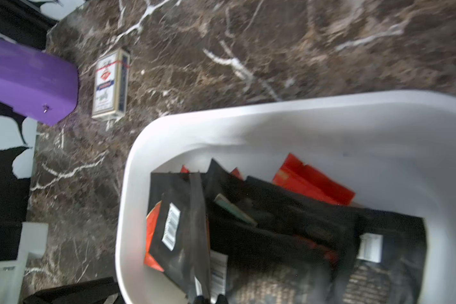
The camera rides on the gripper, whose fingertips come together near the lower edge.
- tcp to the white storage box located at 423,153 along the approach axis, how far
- 6.6 centimetres
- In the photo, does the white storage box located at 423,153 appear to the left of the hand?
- no
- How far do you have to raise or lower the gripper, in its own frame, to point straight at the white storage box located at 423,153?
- 4.0 centimetres up
